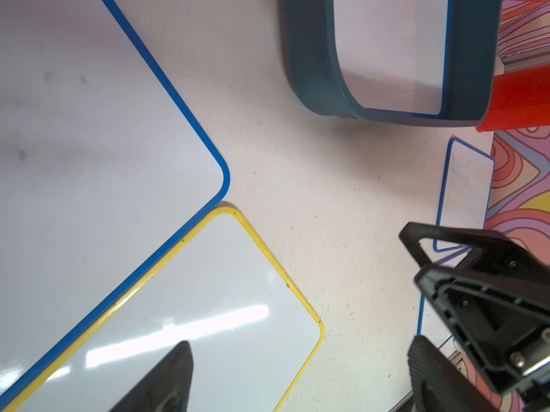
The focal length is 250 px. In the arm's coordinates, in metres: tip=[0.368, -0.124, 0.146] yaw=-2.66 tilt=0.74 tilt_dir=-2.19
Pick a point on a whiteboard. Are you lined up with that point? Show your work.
Whiteboard: at (226, 300)
Going straight down, the gripper lands at: (187, 264)
Offset right in the picture ≈ 0.031 m
Offset up in the picture ≈ -0.039 m
Picture right, in the arm's axes = (cos(yaw), sin(yaw)) = (cos(-2.66), sin(-2.66)) = (-0.886, -0.463)
Picture up, in the arm's axes = (-sin(yaw), cos(yaw)) = (0.463, -0.886)
Move = offset right × picture right + offset up × picture up = 0.031 × (-0.886, -0.463) + (-0.039) × (0.463, -0.886) = (-0.046, 0.020) m
New position = tip + move = (0.368, -0.124) + (-0.046, 0.020) = (0.322, -0.104) m
Length of the move = √((-0.046)² + 0.020²) = 0.050 m
Lined up (within 0.02 m)? 0.050 ≥ 0.02, so no
